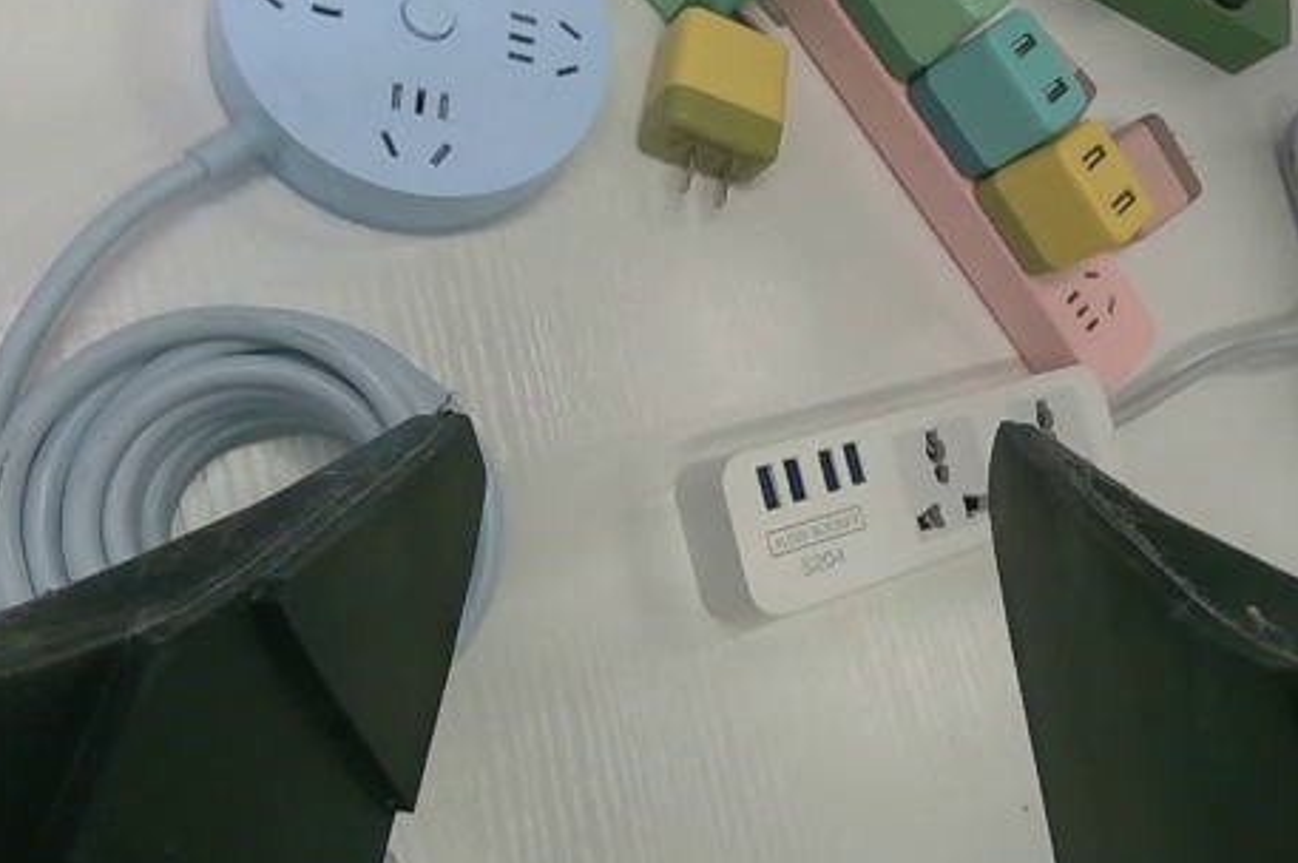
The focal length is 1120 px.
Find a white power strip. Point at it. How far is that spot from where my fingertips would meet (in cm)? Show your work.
Where the fingertips would meet: at (733, 435), depth ≈ 15.0 cm
White power strip: at (808, 518), depth ≈ 32.6 cm
Forward = object depth - fingertip depth = 32.6 - 15.0 = 17.6 cm
Right of the fingertips ≈ 1.6 cm
Down from the fingertips ≈ 4.3 cm
Straight-line distance = √(forward² + right² + down²) = √(17.6² + 1.6² + 4.3²) = 18.2 cm
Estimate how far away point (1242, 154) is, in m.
0.52
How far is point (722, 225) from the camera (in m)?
0.37
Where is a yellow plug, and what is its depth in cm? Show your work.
Pixel: (714, 112)
Opposite edges: (701, 172), (736, 20)
Size in pixels = √((736 - 701)² + (172 - 20)²) = 156 px
True size ≈ 5.0 cm
Depth = focal length × true size / size in pixels = 1120 × 5.0 / 156 = 35.9 cm
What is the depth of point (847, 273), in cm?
39.1
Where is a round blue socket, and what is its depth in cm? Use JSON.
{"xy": [410, 21], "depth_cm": 30.3}
